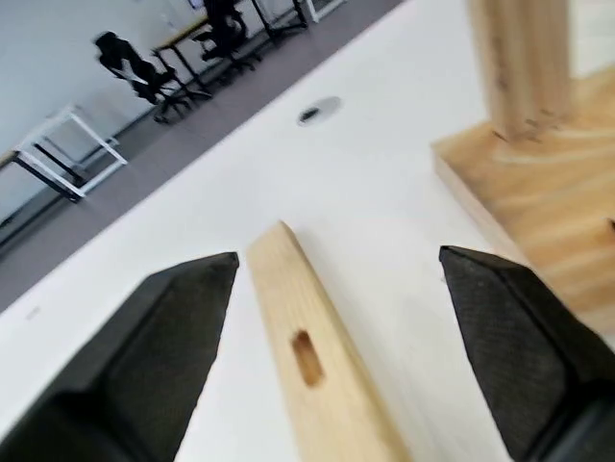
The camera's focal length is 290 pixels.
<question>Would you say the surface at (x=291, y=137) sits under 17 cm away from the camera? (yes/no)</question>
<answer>no</answer>
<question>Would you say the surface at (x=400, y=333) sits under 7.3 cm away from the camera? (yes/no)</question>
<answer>no</answer>
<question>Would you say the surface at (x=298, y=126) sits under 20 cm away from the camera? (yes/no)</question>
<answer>no</answer>
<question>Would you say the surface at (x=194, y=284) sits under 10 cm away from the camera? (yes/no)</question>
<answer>yes</answer>
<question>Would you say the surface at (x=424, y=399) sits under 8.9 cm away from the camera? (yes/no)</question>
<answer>no</answer>
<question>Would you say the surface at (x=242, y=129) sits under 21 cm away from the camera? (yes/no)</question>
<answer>no</answer>
